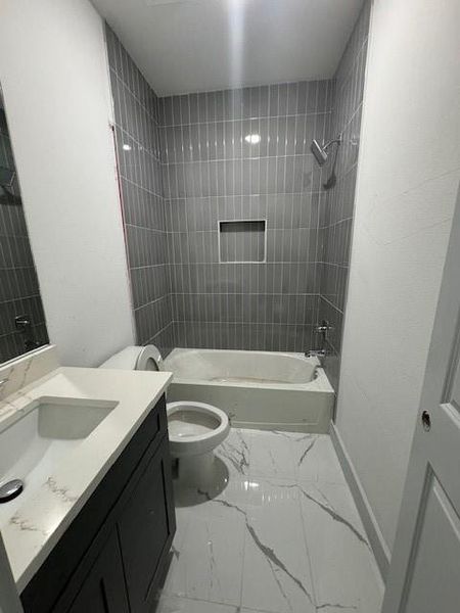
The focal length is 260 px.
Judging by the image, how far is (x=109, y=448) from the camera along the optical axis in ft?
2.24

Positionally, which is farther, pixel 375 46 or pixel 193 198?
pixel 193 198

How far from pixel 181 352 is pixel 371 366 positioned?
5.79ft

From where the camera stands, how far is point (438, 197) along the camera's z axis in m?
0.82

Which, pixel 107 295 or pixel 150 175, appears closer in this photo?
pixel 107 295

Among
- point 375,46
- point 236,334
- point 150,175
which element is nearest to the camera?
point 375,46

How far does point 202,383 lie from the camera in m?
2.04

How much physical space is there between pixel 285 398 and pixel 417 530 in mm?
1260

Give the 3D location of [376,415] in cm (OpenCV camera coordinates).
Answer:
(68, 50, 121)

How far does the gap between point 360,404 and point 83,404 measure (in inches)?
52.0

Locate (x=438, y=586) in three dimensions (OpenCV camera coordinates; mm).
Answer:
(478, 645, 603)

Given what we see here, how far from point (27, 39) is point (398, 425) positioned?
2.09m

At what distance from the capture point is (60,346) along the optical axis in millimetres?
1197

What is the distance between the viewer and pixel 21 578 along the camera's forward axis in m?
0.41

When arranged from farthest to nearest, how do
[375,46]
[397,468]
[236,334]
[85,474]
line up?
[236,334], [375,46], [397,468], [85,474]

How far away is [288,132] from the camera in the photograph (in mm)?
2129

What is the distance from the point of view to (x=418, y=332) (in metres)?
0.90

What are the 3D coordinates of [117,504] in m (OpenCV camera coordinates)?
(-0.31, 0.54, 0.71)

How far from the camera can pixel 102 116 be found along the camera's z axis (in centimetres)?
148

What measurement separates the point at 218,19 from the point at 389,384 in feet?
6.83

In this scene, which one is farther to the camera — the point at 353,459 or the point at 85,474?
the point at 353,459

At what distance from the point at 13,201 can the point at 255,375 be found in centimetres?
217

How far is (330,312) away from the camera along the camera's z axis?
1.97 m
